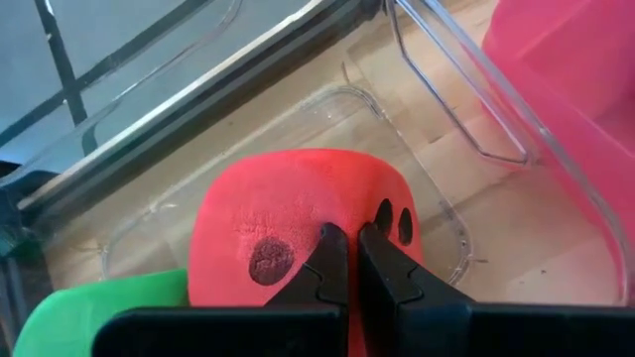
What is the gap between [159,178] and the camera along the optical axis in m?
0.23

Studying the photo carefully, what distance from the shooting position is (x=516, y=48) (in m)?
0.19

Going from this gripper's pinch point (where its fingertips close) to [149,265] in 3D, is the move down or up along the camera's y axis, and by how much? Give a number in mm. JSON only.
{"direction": "down", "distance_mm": 38}

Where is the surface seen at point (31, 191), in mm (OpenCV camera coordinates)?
(-214, 8, 236)

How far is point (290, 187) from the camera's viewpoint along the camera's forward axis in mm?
112

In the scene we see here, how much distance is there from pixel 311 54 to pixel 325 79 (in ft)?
0.07

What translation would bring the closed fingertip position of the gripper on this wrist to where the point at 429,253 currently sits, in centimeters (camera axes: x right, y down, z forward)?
(5.1, 2.1, 6.9)

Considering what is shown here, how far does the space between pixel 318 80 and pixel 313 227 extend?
0.13m

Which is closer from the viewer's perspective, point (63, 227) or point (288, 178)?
point (288, 178)

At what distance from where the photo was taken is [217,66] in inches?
8.37

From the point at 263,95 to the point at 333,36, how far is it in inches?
2.42

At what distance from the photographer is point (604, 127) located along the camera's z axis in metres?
0.17

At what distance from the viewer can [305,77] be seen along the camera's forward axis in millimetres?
213

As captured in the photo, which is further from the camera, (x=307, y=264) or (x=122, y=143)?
(x=122, y=143)

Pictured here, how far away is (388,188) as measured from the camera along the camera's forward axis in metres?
0.12

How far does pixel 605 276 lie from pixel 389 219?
13.1 centimetres

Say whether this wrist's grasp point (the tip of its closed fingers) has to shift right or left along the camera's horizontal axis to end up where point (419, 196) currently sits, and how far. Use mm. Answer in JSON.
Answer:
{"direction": "right", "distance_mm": 47}

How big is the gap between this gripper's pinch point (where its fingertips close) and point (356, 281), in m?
0.02

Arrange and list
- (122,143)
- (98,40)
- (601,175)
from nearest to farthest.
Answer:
(601,175)
(122,143)
(98,40)

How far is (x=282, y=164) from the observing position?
0.380 ft

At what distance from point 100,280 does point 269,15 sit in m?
0.22

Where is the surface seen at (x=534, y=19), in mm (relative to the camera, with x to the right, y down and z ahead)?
(126, -95, 186)

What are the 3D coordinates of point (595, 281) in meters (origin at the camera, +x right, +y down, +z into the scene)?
(0.139, 0.050, 0.160)

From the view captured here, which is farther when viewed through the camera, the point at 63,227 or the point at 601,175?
the point at 63,227

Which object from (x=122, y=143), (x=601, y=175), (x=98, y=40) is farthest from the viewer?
(x=98, y=40)

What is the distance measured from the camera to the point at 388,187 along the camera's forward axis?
117 millimetres
